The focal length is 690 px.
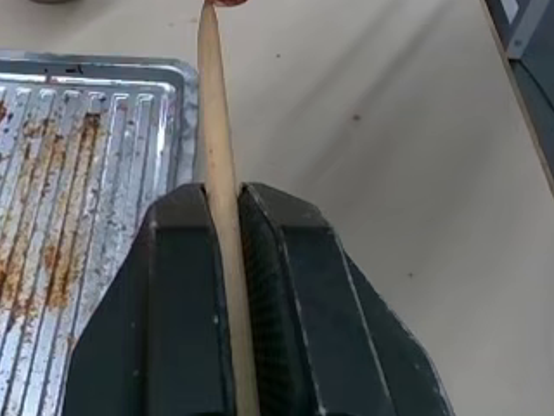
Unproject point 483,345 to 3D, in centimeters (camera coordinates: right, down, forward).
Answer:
(7.3, 4.9, 26.1)

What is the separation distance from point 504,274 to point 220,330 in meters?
0.24

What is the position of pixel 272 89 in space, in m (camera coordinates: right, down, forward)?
(-0.003, -0.060, 0.343)

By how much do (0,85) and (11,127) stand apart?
0.03 m

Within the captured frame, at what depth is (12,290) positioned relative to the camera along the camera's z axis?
0.25 meters

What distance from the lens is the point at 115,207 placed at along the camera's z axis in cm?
28.0

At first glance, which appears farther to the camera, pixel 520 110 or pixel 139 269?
pixel 520 110

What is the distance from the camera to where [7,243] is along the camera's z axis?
263 millimetres

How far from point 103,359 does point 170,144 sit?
245 millimetres

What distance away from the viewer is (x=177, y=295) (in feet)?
0.22

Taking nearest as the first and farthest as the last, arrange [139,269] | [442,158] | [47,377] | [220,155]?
[139,269]
[220,155]
[47,377]
[442,158]

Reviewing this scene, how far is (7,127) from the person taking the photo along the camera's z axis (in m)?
0.30

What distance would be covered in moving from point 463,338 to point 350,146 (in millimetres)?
102

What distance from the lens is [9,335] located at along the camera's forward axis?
237 mm

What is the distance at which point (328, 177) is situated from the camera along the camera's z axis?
12.09 inches

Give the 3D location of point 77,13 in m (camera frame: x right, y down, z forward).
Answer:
(-0.114, -0.112, 0.371)

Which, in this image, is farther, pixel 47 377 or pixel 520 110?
pixel 520 110

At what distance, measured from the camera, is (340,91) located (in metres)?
0.35

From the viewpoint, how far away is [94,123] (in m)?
0.31

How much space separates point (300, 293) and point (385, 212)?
23.2 centimetres

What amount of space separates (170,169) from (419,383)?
239mm

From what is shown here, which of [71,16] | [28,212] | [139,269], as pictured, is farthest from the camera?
[71,16]

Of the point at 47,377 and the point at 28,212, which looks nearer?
the point at 47,377
